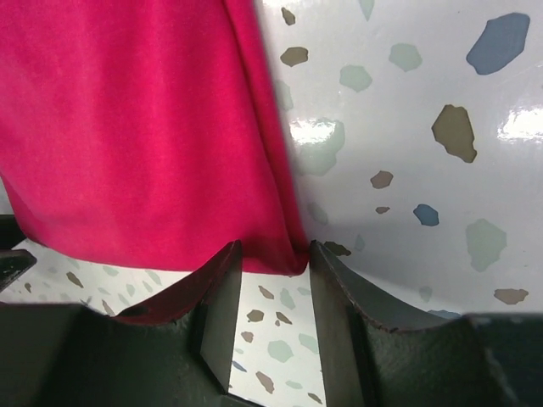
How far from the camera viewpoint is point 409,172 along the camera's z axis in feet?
0.383

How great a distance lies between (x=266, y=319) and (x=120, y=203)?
102 millimetres

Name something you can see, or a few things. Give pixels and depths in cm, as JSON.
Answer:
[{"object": "pink t-shirt", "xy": [128, 127], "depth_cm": 14.8}]

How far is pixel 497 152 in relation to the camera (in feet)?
0.334

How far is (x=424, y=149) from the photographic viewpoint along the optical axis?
0.111 meters

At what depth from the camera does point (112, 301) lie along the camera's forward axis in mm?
273

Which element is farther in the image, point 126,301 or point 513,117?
point 126,301

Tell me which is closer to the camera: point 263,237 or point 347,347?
point 347,347

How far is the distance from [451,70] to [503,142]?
27mm

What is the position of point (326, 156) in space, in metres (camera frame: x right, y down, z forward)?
(0.018, -0.020, 0.128)

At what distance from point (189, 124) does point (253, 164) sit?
1.22 inches

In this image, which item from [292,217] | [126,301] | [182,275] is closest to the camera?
[292,217]

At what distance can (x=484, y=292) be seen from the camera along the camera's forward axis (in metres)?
0.125

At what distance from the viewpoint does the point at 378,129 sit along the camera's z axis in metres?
0.114

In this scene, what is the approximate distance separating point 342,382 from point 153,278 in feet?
0.589

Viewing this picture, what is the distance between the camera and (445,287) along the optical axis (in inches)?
5.17

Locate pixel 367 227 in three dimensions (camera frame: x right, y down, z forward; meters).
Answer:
(0.036, 0.008, 0.134)

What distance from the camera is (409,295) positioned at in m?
0.141
